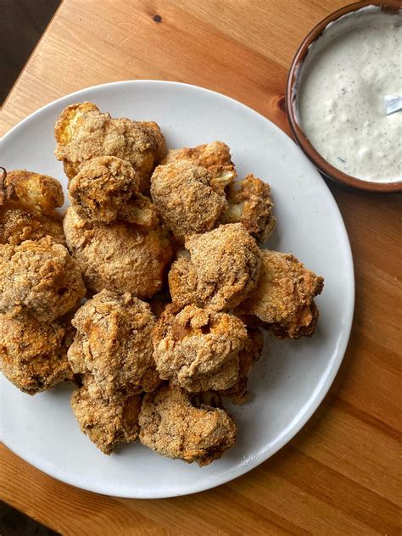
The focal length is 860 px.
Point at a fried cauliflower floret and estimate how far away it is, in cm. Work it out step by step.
Location: (107, 140)
Opposite edges: (54, 130), (165, 152)
Apparent size = √((165 − 54)² + (152 − 130)²) = 113 px
Real size ≈ 6.8 cm
Depth = focal length × real size / apparent size = 860 × 6.8 / 113 = 51.8 cm
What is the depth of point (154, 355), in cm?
48.5
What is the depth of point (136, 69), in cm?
57.7
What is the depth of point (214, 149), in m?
0.532
